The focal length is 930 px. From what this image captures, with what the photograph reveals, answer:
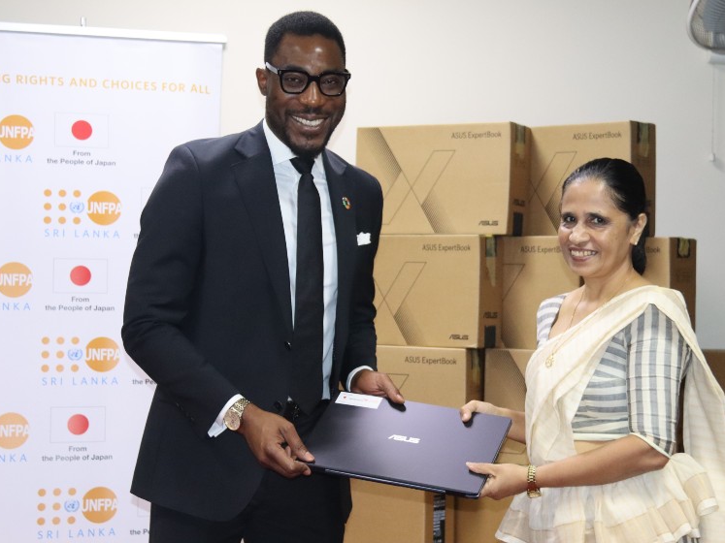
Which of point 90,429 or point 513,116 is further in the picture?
point 513,116

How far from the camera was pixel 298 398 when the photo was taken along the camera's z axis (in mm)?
1745

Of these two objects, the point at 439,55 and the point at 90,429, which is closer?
the point at 90,429

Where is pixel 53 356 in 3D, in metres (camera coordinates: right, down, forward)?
(-1.10, 0.30, 3.30)

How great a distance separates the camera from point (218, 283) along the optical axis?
172 centimetres

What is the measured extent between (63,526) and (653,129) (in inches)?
100

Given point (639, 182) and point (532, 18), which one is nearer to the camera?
point (639, 182)

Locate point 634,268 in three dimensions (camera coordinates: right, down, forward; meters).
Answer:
(0.59, -0.01, 2.04)

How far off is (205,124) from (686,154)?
209 centimetres

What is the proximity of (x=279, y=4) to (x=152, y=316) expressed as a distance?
2.88 meters

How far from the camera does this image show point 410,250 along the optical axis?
11.0 feet

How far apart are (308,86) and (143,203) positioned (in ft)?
5.79

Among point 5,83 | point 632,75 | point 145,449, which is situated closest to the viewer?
point 145,449

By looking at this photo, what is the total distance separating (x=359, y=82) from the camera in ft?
13.9

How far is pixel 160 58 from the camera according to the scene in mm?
3390

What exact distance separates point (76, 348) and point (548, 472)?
2.04 meters

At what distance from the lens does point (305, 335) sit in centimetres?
175

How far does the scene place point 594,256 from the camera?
199 cm

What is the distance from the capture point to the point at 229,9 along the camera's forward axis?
13.9 ft

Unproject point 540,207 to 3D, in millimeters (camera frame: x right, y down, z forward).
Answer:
(652, -234, 3454)

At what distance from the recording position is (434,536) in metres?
3.29

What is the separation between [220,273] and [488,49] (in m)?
2.80

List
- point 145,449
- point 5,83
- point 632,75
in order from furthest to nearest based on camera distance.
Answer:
point 632,75
point 5,83
point 145,449
